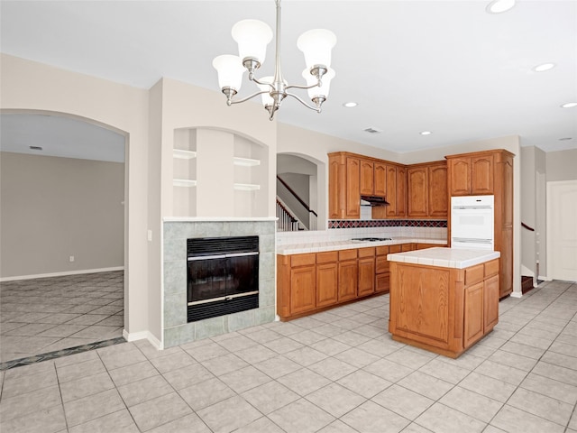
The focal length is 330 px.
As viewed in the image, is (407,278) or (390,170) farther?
(390,170)

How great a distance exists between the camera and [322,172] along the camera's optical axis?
557 cm

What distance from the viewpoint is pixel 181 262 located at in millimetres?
3404

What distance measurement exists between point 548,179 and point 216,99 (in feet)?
23.0

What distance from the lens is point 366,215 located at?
21.2 feet

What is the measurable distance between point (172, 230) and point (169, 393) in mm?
1506

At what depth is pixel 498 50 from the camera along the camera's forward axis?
276cm

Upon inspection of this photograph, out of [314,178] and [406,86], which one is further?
[314,178]

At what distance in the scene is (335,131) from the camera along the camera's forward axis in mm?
5445

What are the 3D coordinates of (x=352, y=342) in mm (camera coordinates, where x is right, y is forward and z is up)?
(675, 3477, -1335)

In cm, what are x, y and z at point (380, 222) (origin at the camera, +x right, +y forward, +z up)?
(191, 677, -12)

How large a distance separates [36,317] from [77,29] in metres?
3.71

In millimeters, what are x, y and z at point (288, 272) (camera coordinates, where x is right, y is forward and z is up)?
(-6, 4145, -713)

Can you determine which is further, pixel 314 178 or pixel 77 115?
pixel 314 178

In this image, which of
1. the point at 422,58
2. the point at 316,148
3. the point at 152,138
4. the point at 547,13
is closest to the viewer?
the point at 547,13

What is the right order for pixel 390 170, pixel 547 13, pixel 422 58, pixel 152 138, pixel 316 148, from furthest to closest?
pixel 390 170, pixel 316 148, pixel 152 138, pixel 422 58, pixel 547 13

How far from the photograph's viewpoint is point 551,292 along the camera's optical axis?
227 inches

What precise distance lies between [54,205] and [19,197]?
617 mm

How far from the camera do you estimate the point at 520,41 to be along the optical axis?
2.63m

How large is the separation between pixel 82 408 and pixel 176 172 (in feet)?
7.75

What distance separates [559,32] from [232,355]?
151 inches

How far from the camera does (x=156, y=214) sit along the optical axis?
340 centimetres

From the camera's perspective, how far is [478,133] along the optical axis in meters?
5.52
